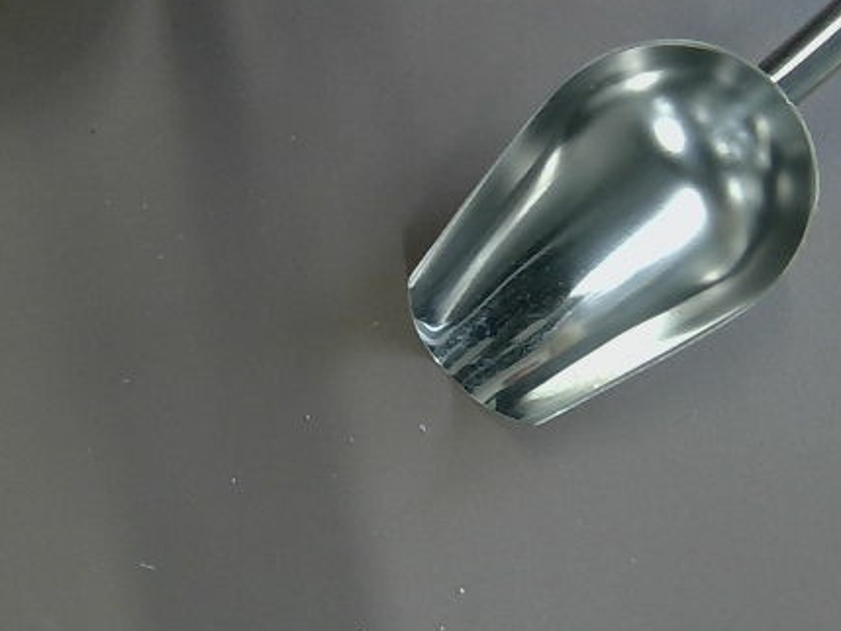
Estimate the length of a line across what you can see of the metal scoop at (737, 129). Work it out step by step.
Actual size: about 7.5 cm
Opposite edges: (645, 44), (814, 200)
Apparent size = sqrt((814 - 645)^2 + (200 - 44)^2) = 230 px
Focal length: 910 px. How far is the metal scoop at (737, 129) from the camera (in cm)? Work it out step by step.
Depth = focal length * actual size / apparent size = 910 * 7.5 / 230 = 29.7 cm
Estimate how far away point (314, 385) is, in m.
0.343
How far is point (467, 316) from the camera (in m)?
0.327
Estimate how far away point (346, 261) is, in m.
0.342
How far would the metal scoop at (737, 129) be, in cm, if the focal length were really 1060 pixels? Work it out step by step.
Depth = focal length * actual size / apparent size = 1060 * 7.5 / 230 = 34.6 cm
